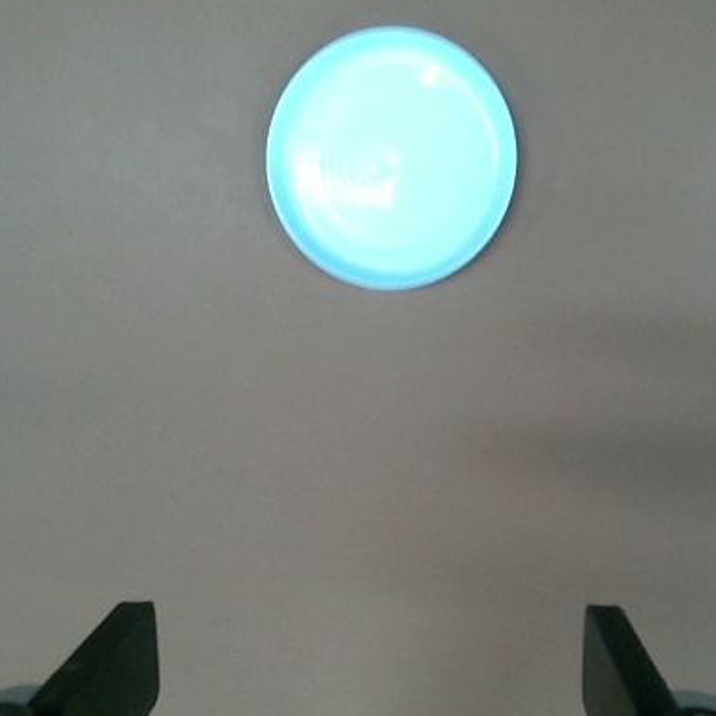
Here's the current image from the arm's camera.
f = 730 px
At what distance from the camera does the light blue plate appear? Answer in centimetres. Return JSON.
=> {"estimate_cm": 54.3}
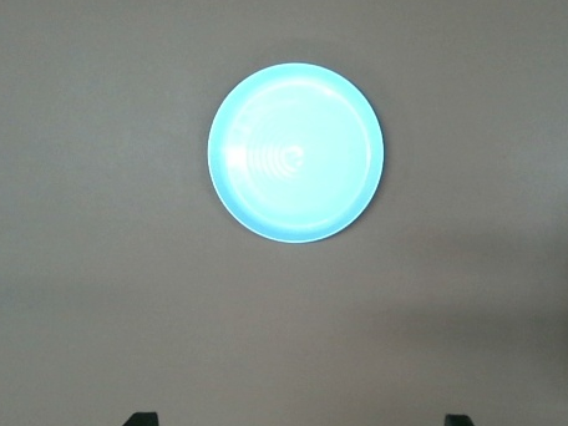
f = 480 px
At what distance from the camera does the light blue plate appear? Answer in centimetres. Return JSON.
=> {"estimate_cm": 51.7}
